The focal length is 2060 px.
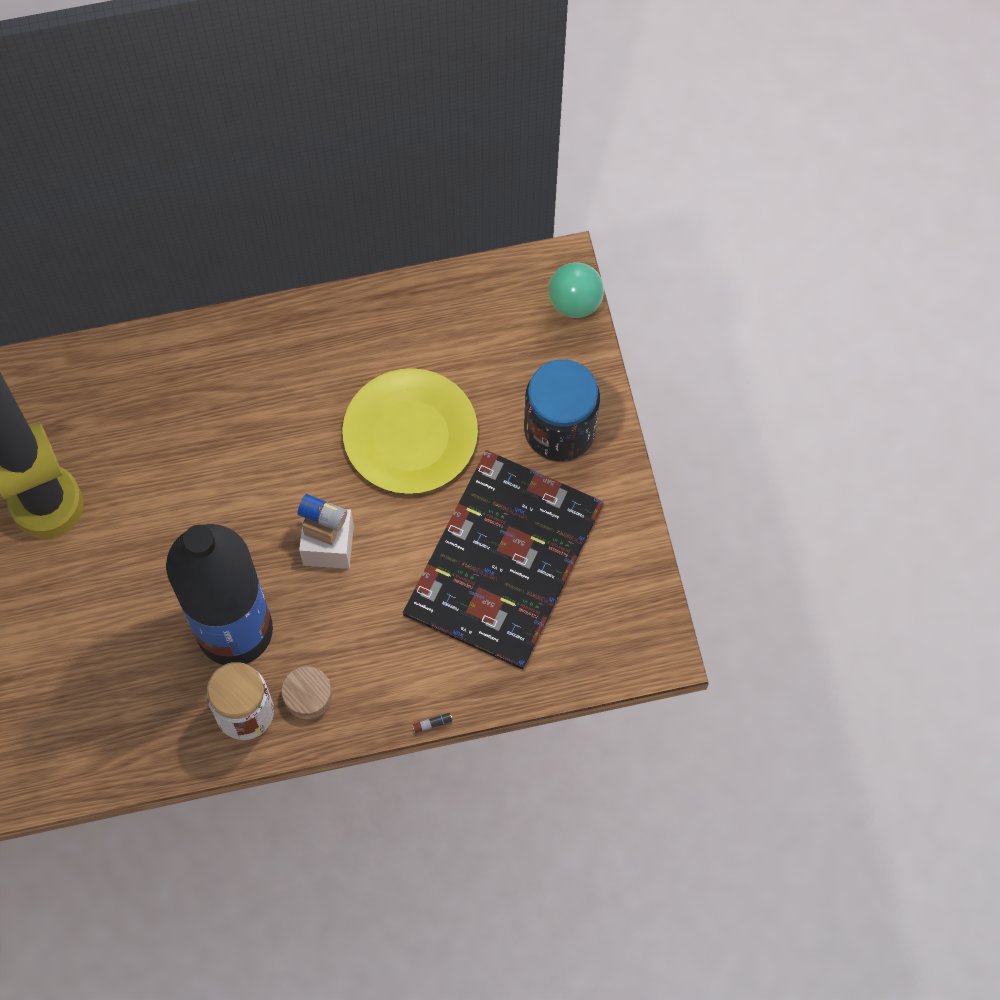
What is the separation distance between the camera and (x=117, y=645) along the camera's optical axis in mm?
2349

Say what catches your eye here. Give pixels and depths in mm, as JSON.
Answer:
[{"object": "battery", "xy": [432, 722], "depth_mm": 2309}]

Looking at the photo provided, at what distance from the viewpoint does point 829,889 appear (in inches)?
121.22

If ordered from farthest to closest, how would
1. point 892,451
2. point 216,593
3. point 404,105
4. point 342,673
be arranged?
point 892,451 > point 404,105 > point 342,673 > point 216,593

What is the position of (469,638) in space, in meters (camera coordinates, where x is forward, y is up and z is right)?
(2.344, -0.158, -0.035)

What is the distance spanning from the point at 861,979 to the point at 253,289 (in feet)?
4.40

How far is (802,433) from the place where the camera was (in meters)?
3.34

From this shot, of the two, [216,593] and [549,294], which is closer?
[216,593]

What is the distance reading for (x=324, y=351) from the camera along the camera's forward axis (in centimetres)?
248.0

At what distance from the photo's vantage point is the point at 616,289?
3.43m

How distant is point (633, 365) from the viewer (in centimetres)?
337.9

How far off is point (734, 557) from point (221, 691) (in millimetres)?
1241

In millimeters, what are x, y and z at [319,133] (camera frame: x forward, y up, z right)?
(2555, 455, -224)

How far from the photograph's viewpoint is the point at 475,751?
3150 mm

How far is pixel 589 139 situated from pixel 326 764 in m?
1.57

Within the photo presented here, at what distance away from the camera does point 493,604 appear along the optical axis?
2.36m

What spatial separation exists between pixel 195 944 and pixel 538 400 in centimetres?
116.1

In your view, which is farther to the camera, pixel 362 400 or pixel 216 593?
pixel 362 400
